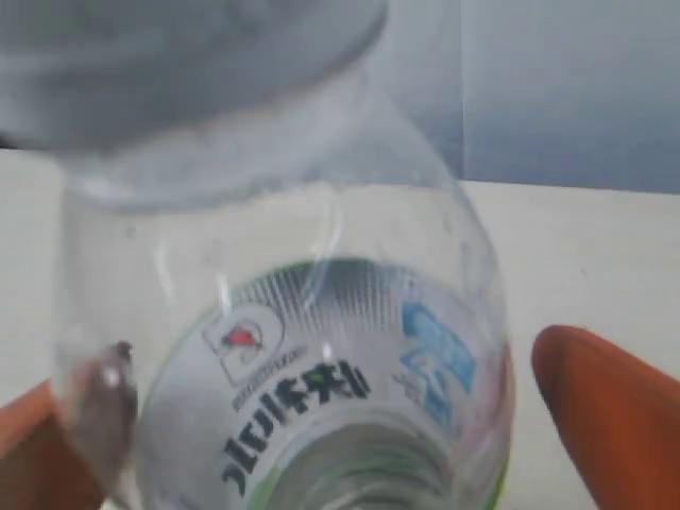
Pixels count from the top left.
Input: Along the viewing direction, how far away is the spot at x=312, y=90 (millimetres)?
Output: Estimated at 422 millimetres.
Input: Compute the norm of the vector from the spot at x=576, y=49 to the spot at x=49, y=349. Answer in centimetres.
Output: Roughly 37.4 centimetres in a straight line.
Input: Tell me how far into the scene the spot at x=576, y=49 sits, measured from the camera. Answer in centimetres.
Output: Roughly 34.1 centimetres.
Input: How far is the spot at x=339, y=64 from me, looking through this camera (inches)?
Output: It's about 16.1 inches away.
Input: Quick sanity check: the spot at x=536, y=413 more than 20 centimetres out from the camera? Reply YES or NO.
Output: YES
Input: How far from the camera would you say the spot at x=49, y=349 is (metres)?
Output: That's 0.310 metres.
